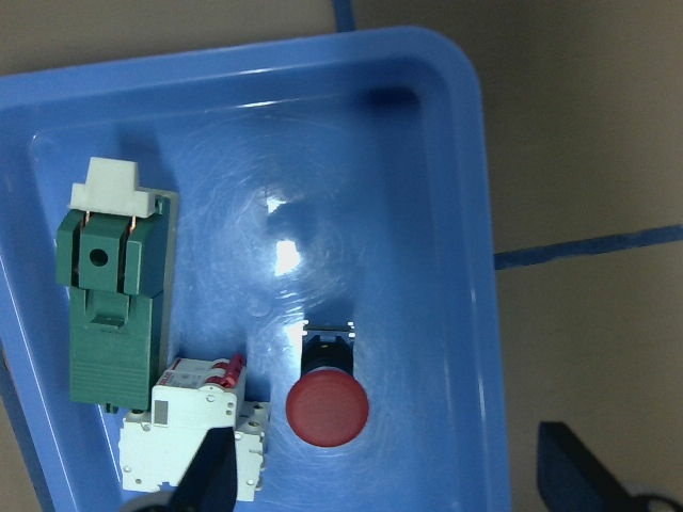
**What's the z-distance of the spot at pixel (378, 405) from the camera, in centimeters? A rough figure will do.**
It's roughly 31 centimeters from the lens.

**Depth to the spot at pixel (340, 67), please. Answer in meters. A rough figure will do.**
Around 0.24 meters.

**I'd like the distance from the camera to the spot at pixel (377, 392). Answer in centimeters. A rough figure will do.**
Roughly 30 centimeters.

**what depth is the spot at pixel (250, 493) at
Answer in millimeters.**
Somewhere near 277 millimeters.

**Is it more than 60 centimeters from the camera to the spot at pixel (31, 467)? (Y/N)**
N

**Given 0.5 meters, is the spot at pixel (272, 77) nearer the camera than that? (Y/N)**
Y

